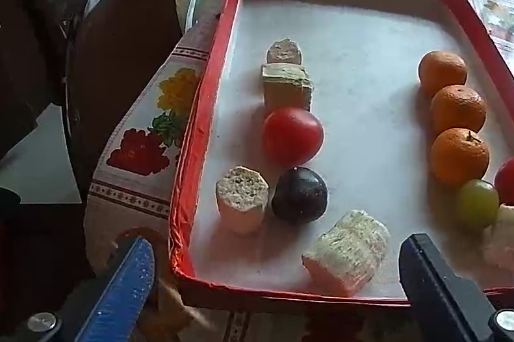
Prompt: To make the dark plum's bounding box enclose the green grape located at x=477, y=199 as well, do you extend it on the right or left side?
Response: right

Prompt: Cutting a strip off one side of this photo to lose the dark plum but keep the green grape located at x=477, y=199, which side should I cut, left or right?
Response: left

